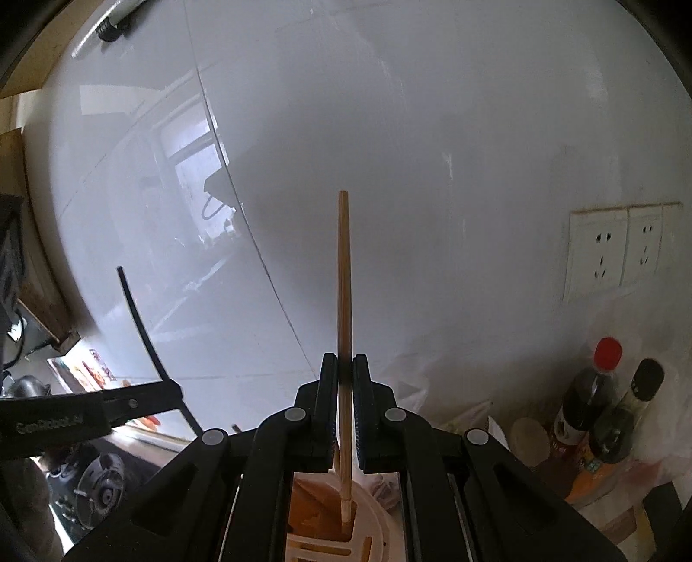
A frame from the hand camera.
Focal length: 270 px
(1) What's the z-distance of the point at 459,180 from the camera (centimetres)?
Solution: 13.1
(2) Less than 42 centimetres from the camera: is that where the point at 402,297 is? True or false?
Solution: True
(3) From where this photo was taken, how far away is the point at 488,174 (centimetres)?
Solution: 12.7
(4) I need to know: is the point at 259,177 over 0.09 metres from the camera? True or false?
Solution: True
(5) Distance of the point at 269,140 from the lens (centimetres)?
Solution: 12.9
